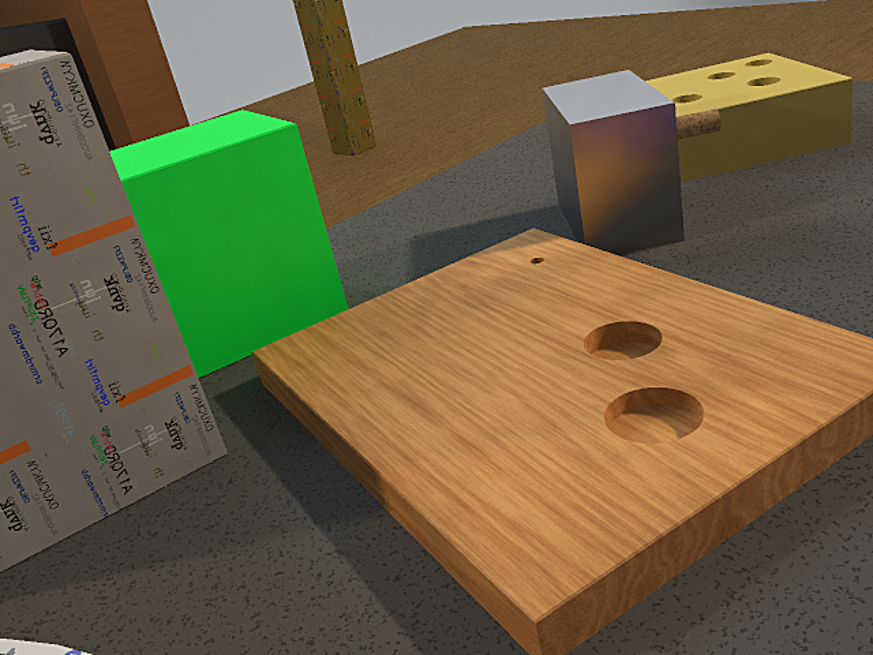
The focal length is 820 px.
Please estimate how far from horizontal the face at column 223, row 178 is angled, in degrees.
90°.
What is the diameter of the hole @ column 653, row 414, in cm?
2.7 cm.
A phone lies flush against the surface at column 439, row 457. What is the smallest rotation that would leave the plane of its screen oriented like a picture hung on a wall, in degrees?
90°.
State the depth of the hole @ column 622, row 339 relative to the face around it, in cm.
0.8 cm.
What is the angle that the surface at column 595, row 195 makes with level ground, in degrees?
90°.
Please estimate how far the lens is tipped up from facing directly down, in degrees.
63°.
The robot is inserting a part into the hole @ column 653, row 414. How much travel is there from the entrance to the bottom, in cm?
0.7 cm.
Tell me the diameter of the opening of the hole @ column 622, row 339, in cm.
2.5 cm.
